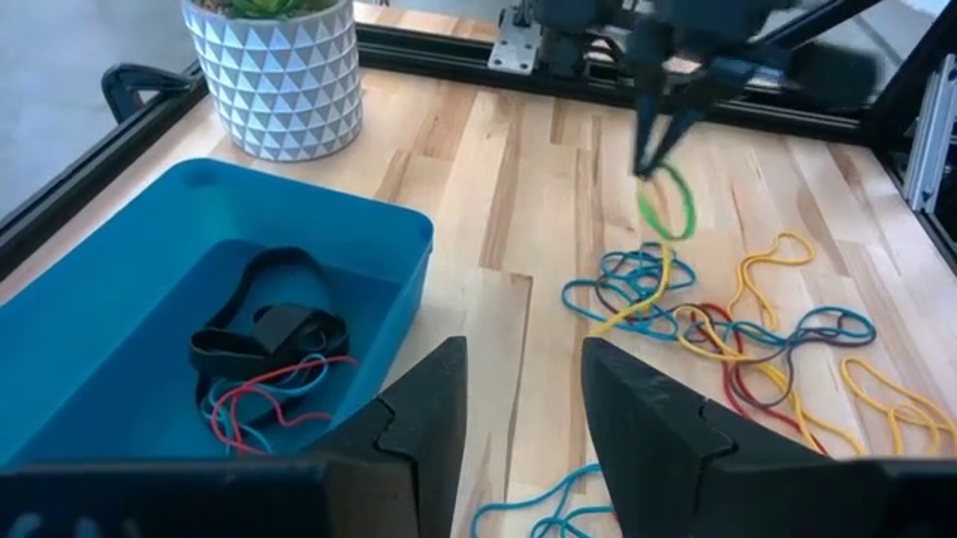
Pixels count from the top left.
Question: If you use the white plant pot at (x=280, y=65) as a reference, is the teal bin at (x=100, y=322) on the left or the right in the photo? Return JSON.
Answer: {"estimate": "left"}

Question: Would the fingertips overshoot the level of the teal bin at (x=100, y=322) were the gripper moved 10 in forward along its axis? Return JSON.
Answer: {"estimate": true}

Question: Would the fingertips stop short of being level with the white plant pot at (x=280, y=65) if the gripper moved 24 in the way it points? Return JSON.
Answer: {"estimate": false}

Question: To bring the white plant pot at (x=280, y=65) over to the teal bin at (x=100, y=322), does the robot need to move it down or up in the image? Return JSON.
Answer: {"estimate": "down"}

